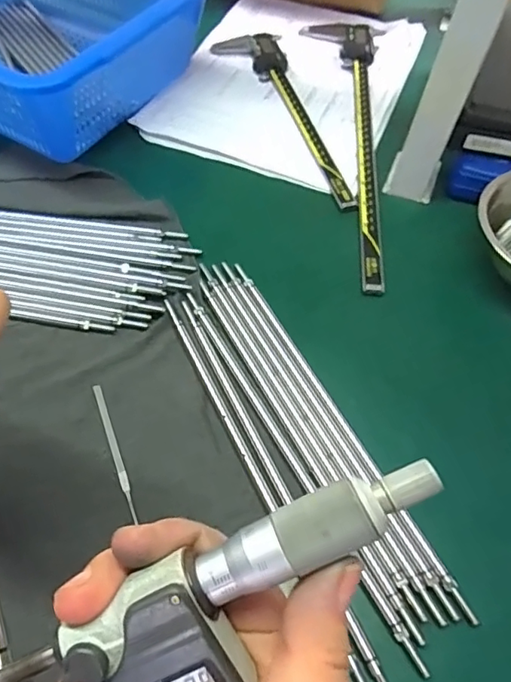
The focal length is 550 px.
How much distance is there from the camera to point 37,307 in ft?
1.308

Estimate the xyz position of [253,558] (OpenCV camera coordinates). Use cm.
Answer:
(-0.1, 5.9, 15.1)

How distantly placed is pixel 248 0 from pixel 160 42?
24.9cm

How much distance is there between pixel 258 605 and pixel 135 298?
285mm

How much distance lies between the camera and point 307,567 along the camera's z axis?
0.150m

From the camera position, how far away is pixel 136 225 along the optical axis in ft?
1.497

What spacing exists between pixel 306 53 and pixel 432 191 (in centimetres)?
24.1

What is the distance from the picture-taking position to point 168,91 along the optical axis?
1.825 ft

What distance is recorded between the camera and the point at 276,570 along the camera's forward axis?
0.151 m

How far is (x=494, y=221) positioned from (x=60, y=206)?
0.365 m

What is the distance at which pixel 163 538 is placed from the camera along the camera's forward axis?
0.157 m

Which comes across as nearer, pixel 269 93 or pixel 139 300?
pixel 139 300

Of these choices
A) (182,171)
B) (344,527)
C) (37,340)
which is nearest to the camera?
(344,527)

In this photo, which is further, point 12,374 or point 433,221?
point 433,221

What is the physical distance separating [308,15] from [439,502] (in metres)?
0.557

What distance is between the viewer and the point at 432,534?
1.149 ft

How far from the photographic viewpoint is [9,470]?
1.124ft

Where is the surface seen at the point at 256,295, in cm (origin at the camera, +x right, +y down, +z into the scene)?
(-0.2, -3.5, 43.1)

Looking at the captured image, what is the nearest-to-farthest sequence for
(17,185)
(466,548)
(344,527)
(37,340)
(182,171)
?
(344,527)
(466,548)
(37,340)
(17,185)
(182,171)

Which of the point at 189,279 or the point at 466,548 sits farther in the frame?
the point at 189,279

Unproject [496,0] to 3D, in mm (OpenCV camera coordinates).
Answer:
(150, -216, 368)

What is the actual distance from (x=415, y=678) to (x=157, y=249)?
1.084 feet

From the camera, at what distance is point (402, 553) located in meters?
0.326
